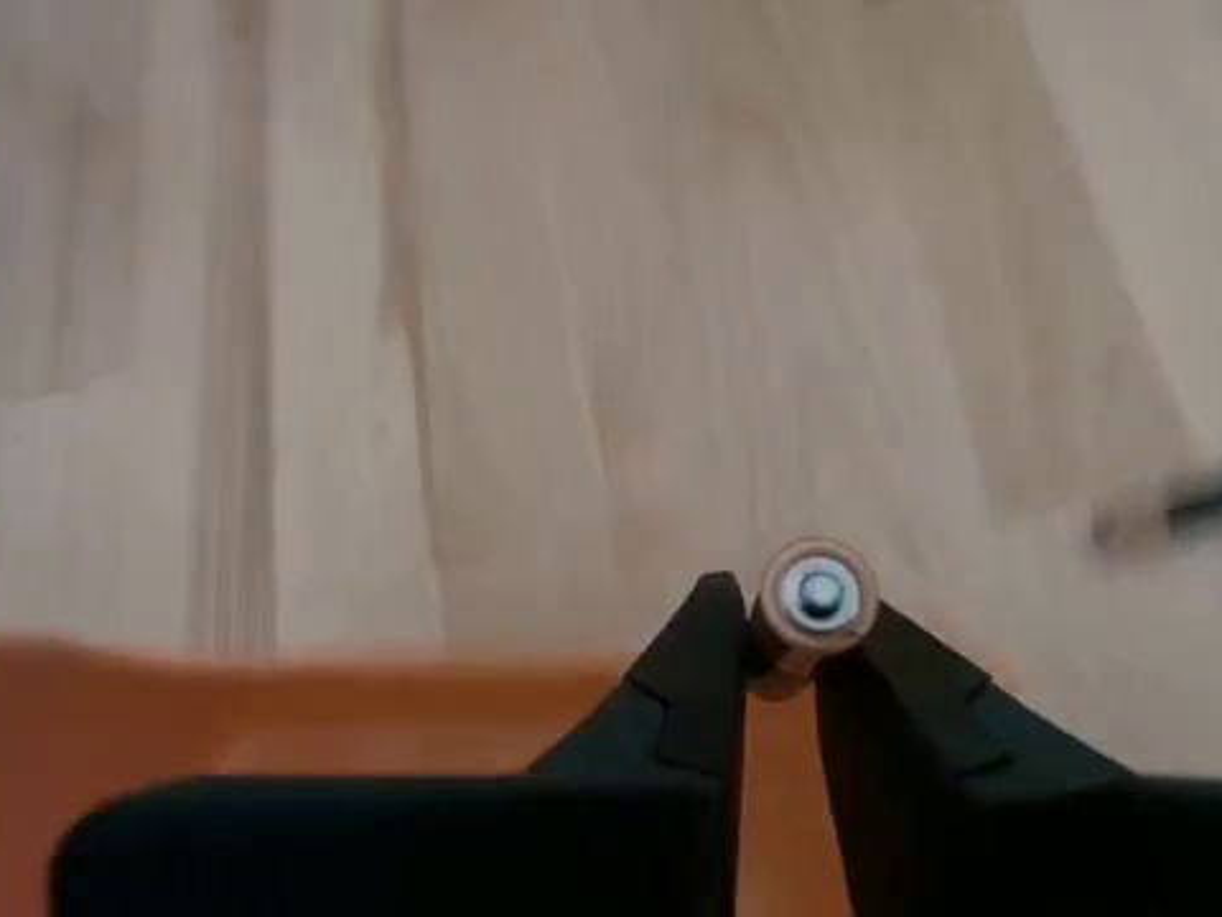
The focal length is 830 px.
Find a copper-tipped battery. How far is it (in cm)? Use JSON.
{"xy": [815, 607], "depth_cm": 8.2}
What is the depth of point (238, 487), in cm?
23.6
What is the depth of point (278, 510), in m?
0.231
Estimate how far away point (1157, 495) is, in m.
0.192
